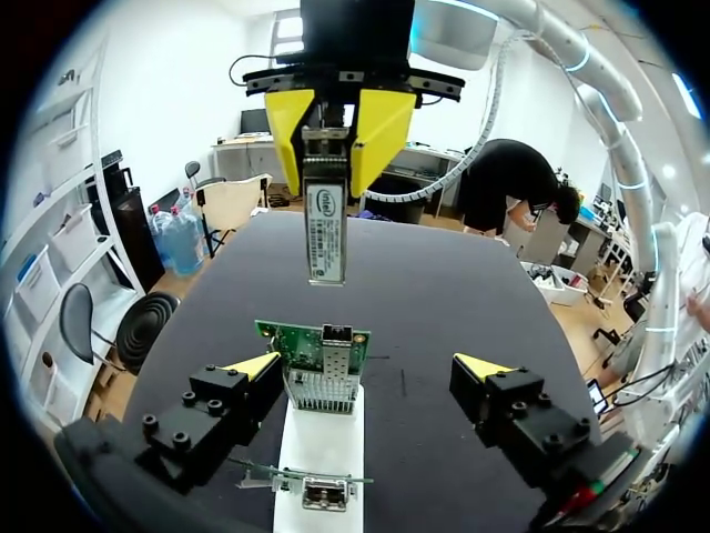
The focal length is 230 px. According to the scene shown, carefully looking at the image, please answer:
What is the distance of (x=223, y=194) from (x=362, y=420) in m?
1.264

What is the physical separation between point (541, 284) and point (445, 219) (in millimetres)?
1545

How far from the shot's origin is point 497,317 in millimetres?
348

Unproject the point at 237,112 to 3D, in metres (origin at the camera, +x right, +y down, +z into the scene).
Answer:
(-1.646, -2.042, 2.148)

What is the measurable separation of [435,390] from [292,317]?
210 millimetres

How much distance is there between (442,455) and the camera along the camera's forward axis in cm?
17.8

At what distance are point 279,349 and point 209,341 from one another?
0.199 m

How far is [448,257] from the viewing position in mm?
479

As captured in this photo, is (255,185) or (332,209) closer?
(332,209)

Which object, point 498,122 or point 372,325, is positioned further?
point 498,122

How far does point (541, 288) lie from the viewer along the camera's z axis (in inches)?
55.14

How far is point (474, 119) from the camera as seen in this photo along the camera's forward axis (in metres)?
2.188

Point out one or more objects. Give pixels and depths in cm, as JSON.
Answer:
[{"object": "silver optical module", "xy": [325, 222], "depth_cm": 7.5}, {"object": "metal network port", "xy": [325, 364], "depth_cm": 13.2}]

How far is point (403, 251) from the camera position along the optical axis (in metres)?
0.472

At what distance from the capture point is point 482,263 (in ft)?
1.558

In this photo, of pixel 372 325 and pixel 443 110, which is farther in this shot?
pixel 443 110

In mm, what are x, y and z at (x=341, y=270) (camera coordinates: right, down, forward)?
(-9, 0, 87)

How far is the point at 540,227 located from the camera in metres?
1.432
